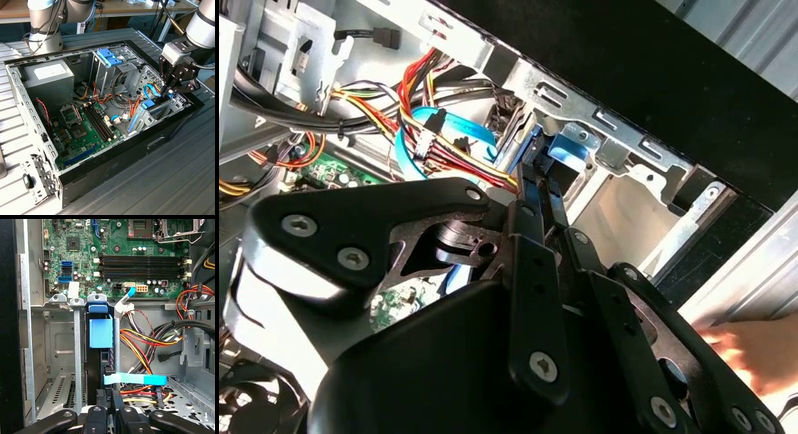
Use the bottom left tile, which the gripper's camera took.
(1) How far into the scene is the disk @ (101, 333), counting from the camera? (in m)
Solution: 0.161 m
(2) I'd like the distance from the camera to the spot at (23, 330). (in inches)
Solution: 5.7 in
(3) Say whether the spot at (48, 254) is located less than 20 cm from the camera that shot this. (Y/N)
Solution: N
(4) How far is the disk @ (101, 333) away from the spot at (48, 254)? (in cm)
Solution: 19.3 cm
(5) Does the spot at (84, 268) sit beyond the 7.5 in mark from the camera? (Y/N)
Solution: Y
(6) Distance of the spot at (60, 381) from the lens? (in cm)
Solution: 27.7 cm
